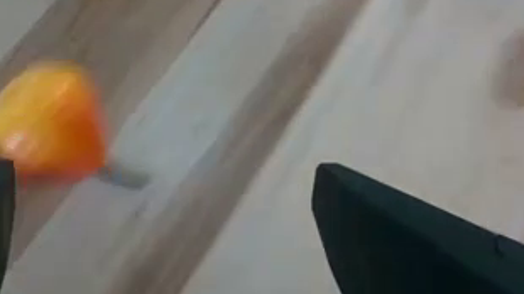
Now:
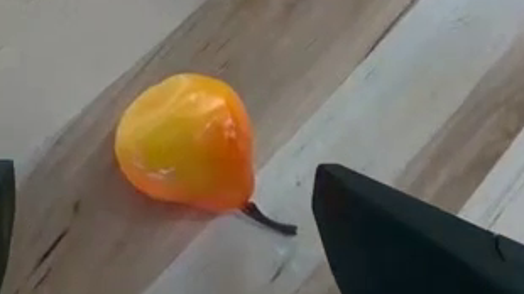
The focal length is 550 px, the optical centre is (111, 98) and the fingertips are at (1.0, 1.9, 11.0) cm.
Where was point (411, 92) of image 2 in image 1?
[235, 54]
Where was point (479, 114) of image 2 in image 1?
[288, 66]
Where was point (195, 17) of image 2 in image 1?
[49, 13]
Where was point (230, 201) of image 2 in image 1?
[92, 165]
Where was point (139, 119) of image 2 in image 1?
[6, 108]
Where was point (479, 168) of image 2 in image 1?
[285, 114]
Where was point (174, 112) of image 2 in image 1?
[35, 101]
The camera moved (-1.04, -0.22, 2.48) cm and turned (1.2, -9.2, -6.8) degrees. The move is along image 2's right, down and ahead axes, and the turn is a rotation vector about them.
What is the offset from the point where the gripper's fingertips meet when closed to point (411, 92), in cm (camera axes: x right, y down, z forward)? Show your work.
Match in image 1: (235, 54)
Lens distortion: small
With the camera's turn undone = (235, 54) rotated by (-1.2, 9.2, 6.8) degrees = (336, 85)
Disparity in x = 336 - 411 = -75 px
Pixels from centre = 336 - 111 = 225 px
Depth = (focal length × move right - pixels from centre × move ahead) / disparity = (550 × (-1.04) - 225 × 2.48) / (-75) = (-572 - 558) / (-75) = -1130 / (-75) = 15.1 cm
Right of the camera = (x - centre x) × depth / focal length = (411 - 111) × 15.1 / 550 = 8.2 cm
Down from the camera = (y - centre y) × depth / focal length = (92 - 98) × 15.1 / 550 = -0.2 cm
Offset = (right, down, depth) - fingertips = (8.2, -0.2, 15.1) - (1.0, 1.9, 11.0) = (7.2, -2.1, 4.1) cm
Between the fingers? no
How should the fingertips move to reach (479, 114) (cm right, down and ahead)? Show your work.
Match in image 1: (288, 66)
Lens distortion: small
With the camera's turn undone = (288, 66) rotated by (-1.2, 9.2, 6.8) degrees = (393, 104)
Disparity in x = 393 - 479 = -86 px
Pixels from centre = 393 - 111 = 282 px
Depth = (focal length × move right - pixels from centre × move ahead) / disparity = (550 × (-1.04) - 282 × 2.48) / (-86) = (-572 - 699.36) / (-86) = -1271.36 / (-86) = 14.8 cm
Right of the camera = (x - centre x) × depth / focal length = (479 - 111) × 14.8 / 550 = 9.9 cm
Down from the camera = (y - centre y) × depth / focal length = (114 - 98) × 14.8 / 550 = 0.4 cm
Offset = (right, down, depth) - fingertips = (9.9, 0.4, 14.8) - (1.0, 1.9, 11.0) = (8.9, -1.5, 3.8) cm
Between the fingers? no
